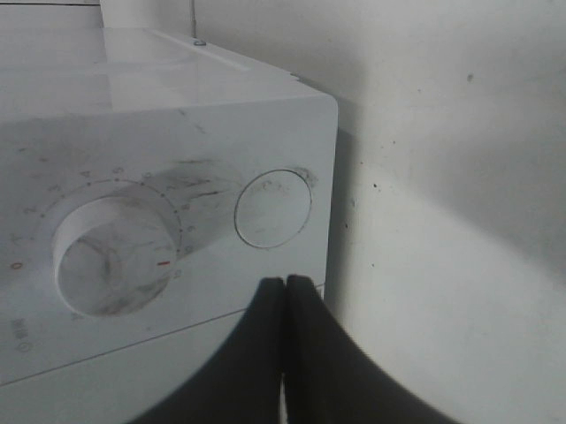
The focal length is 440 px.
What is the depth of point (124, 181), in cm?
15.1
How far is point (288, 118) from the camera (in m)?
0.173
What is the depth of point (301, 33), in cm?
23.2
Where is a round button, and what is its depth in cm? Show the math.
Pixel: (272, 208)
Endpoints: (238, 233), (307, 184)
Apparent size = √((307 - 238)² + (233 - 184)²) = 85 px
Physical size ≈ 3.6 cm
Depth = focal length × physical size / apparent size = 440 × 3.6 / 85 = 18.6 cm
